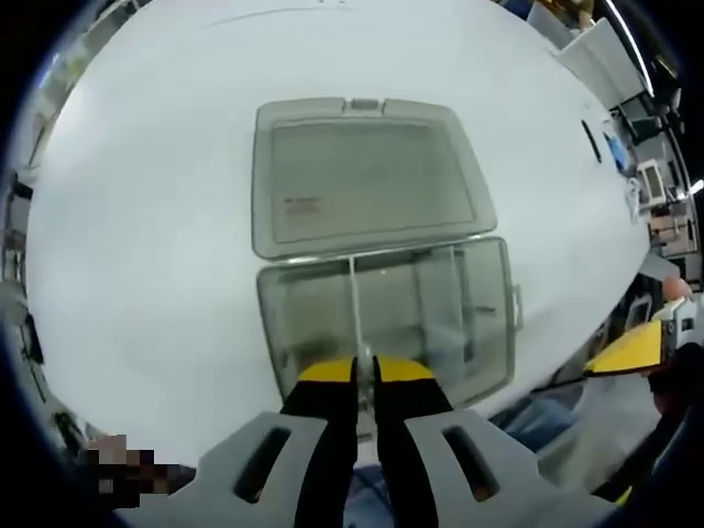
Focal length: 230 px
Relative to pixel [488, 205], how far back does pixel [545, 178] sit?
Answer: About 70 millimetres.
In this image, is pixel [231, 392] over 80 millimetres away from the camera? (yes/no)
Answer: Yes.
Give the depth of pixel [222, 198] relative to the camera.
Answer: About 154 millimetres.
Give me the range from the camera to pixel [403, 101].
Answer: About 160 millimetres.
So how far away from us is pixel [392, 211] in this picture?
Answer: About 161 millimetres.
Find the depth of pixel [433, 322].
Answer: About 175 millimetres.
